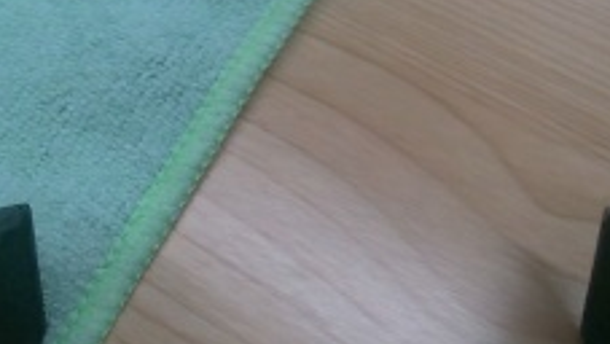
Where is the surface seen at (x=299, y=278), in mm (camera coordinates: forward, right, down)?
(102, -1, 19)

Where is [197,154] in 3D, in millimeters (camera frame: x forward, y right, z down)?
(110, -21, -3)

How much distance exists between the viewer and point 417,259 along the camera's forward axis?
0.105m

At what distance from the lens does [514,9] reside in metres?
0.131

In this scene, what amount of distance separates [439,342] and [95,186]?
0.220ft

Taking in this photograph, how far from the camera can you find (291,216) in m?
0.107

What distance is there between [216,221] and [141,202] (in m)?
0.014

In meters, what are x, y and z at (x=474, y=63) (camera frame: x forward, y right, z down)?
(0.124, 0.035, -0.022)

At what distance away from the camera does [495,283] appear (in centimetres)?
10.5

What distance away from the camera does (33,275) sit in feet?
0.257

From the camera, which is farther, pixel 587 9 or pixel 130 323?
pixel 587 9

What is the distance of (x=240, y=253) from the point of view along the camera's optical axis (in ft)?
0.338

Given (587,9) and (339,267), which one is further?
(587,9)

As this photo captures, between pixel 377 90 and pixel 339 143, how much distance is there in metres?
0.015

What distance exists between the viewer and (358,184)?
111 mm

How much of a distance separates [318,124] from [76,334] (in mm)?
58

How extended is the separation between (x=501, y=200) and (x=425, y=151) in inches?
0.65

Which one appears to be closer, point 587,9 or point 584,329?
point 584,329

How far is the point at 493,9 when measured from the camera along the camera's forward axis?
0.429 ft

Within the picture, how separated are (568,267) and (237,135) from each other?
0.065 metres

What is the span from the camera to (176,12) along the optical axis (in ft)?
0.404
